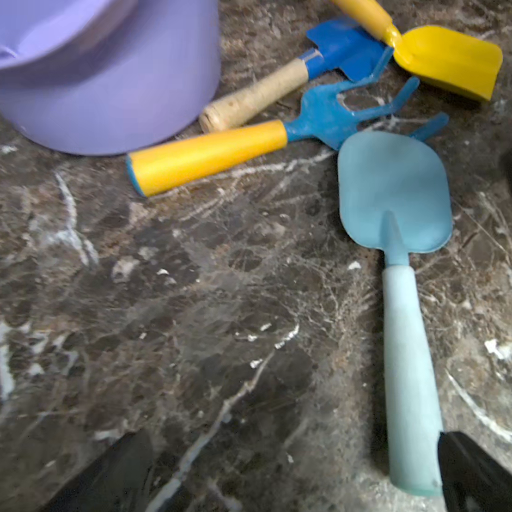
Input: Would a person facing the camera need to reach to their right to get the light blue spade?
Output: no
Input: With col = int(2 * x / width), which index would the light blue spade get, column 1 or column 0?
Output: column 1
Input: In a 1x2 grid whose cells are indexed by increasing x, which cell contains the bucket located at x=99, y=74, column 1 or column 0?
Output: column 0
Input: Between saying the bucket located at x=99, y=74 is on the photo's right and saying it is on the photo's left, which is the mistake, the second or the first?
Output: the first
